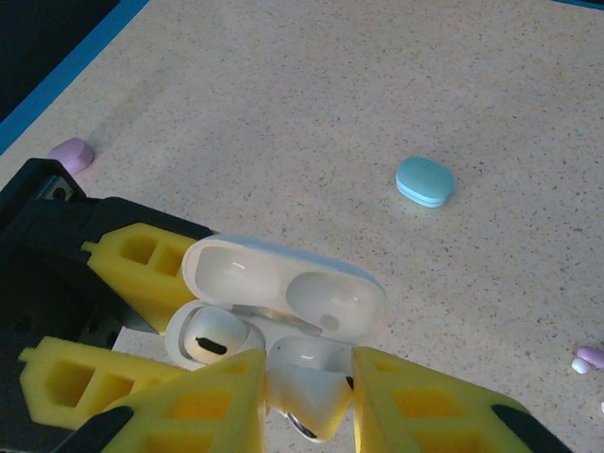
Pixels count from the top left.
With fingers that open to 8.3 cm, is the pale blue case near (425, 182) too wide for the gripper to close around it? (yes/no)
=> No
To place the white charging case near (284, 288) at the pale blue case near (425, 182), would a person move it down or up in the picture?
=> Up
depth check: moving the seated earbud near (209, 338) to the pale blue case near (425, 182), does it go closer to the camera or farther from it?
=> Farther
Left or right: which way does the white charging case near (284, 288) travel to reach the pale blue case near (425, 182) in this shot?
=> Right
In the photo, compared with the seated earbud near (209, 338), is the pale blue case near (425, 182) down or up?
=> Up
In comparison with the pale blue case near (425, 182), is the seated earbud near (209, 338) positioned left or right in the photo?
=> Left
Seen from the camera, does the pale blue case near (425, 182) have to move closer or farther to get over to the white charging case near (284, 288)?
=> Closer
